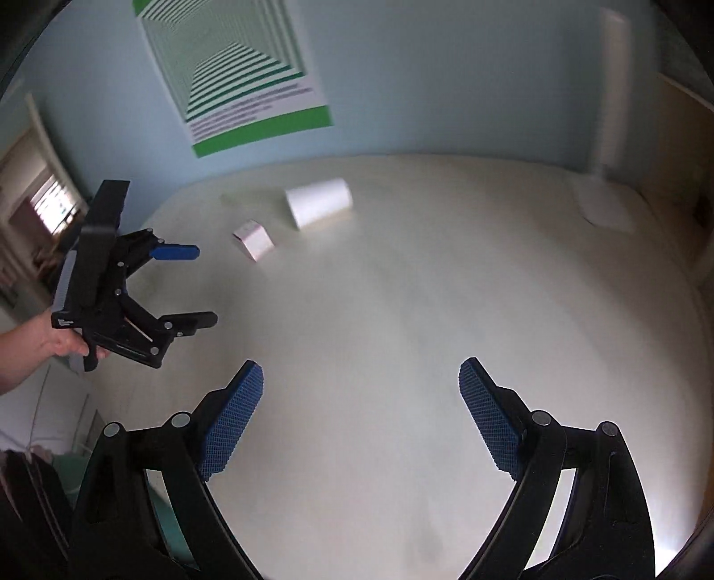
How much farther into the scene does the spot at (x=244, y=132) lie than the spot at (x=406, y=228)? Round it. Use a full sentence.

The depth gap between the spot at (x=406, y=228) and the farther spot at (x=244, y=132) is 20 cm.

How much farther into the scene does the spot at (x=579, y=250) lie than the spot at (x=134, y=322)? Round it. Use a full sentence.

The depth gap between the spot at (x=134, y=322) and the farther spot at (x=579, y=250) is 10 cm.

How much farther into the scene does the spot at (x=371, y=361) lie than the spot at (x=487, y=404)? Round it. Use a full sentence.

The depth gap between the spot at (x=487, y=404) and the farther spot at (x=371, y=361) is 17 cm.

